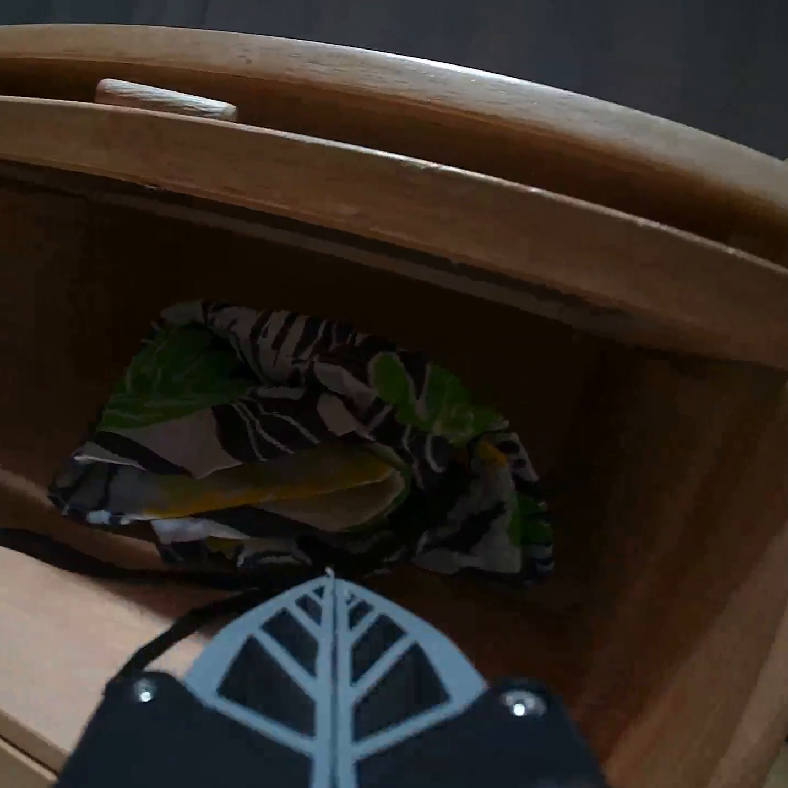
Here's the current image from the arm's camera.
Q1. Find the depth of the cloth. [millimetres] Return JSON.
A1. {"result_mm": 259}

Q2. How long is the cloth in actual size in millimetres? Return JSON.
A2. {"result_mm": 221}

